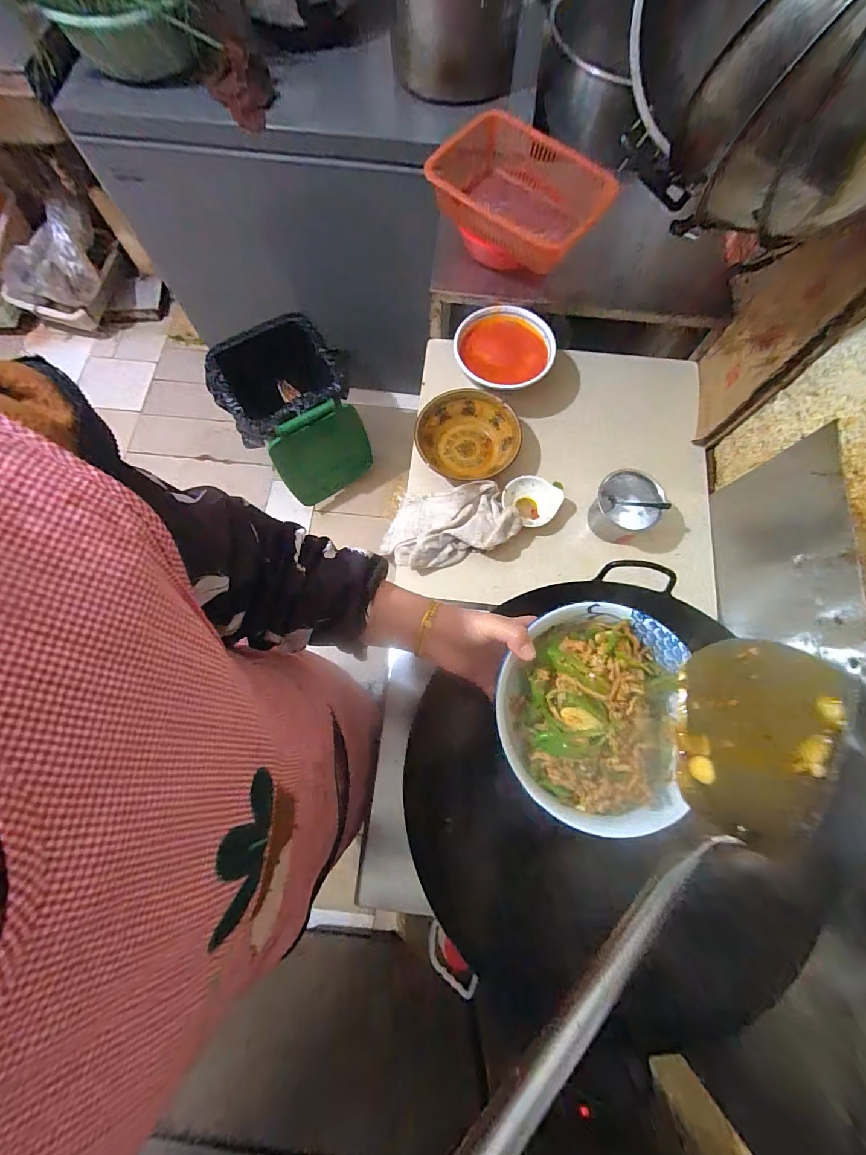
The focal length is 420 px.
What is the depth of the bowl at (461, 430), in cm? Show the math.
Edge pixels: (414, 436), (522, 436)
Real size ≈ 22.0 cm
Size in pixels = 522 - 414 = 108 px
Depth = focal length · real size / size in pixels = 420 · 22.0 / 108 = 85.6 cm
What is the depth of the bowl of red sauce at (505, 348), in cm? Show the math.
Edge pixels: (453, 348), (557, 349)
Real size ≈ 20.6 cm
Size in pixels = √((557 - 453)² + (349 - 348)²) = 104 px
Depth = focal length · real size / size in pixels = 420 · 20.6 / 104 = 83.2 cm
